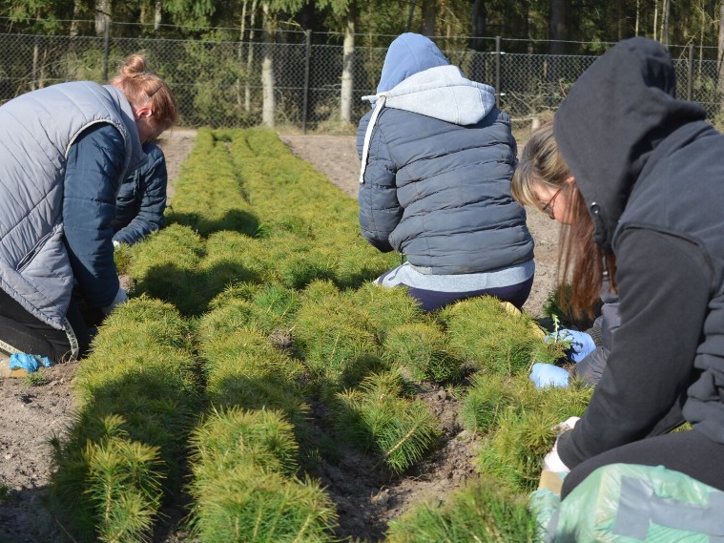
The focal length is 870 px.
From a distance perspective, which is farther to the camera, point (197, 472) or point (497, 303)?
point (497, 303)

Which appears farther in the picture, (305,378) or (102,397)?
(305,378)

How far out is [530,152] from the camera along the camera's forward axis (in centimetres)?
253

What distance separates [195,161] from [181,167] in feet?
0.76

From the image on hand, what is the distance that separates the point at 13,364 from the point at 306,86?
59.1ft

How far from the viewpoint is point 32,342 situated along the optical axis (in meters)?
4.16

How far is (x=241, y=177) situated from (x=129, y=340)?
796 centimetres

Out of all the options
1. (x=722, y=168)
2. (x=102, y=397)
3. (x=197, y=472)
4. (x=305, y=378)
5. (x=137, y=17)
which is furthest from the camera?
(x=137, y=17)

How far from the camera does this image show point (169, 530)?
8.75ft

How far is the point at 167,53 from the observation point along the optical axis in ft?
75.3

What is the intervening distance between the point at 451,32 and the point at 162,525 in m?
34.3

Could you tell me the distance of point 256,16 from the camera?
30167 millimetres

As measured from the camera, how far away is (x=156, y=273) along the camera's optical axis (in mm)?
5226

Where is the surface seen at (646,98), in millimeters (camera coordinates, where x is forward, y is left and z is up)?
(2037, -668, 406)

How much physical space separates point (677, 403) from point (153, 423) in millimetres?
1680

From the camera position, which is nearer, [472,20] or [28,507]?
[28,507]

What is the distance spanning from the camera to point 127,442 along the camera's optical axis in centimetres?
269

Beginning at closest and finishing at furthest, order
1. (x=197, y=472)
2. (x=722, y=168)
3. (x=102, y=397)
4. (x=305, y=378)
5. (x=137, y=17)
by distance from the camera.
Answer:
(x=722, y=168) < (x=197, y=472) < (x=102, y=397) < (x=305, y=378) < (x=137, y=17)

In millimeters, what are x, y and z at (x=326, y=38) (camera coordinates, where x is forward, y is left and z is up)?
(29769, 1211, 7989)

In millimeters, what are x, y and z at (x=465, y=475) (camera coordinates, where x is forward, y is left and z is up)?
(3120, -371, -735)

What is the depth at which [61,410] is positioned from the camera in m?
3.62

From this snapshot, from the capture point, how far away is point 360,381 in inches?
147

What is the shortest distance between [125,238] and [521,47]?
95.9 feet
